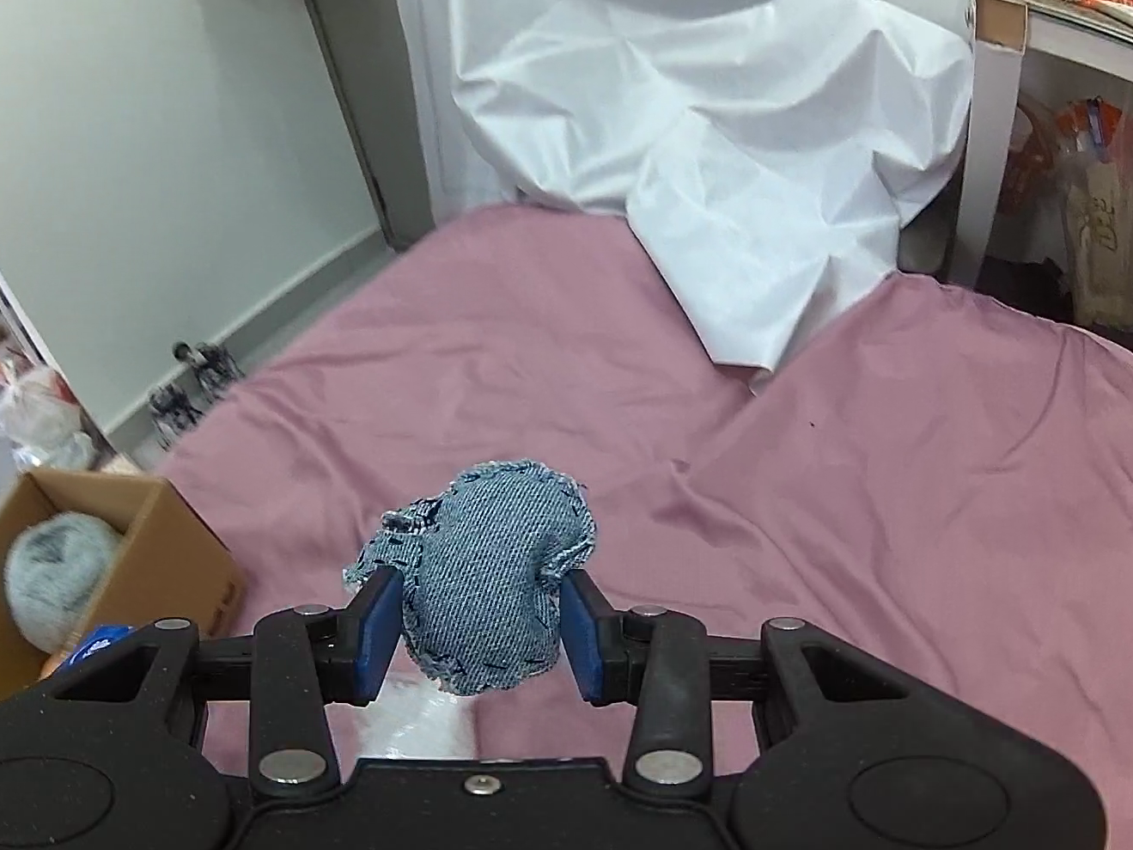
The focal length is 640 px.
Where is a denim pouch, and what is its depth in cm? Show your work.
Pixel: (483, 575)
Opposite edges: (406, 645), (582, 490)
Span in the image = √((582 − 406)² + (645 − 490)²) = 235 px
Physical span ≈ 5.4 cm
Distance = focal length × physical span ÷ span in the image = 640 × 5.4 ÷ 235 = 14.7 cm
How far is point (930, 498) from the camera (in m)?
0.27
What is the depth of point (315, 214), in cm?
153.1
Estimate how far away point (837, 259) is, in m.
0.39
